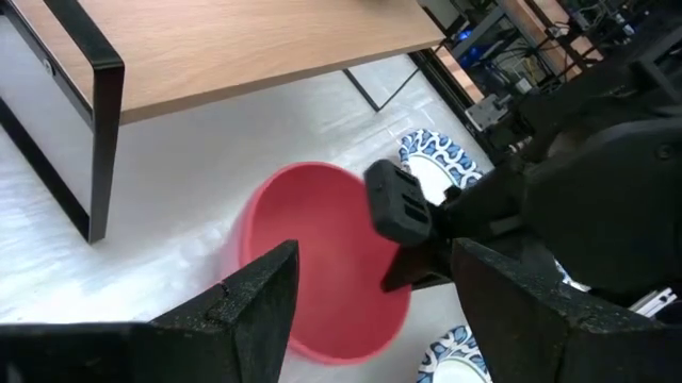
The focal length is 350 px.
> Tell me the horizontal and vertical moves to align the end effector with the bowl at pixel (319, 265).
Left 3.3 cm, then down 10.9 cm.
> how far ahead along the gripper direction is the bowl at pixel (319, 265)
Approx. 17.2 cm.
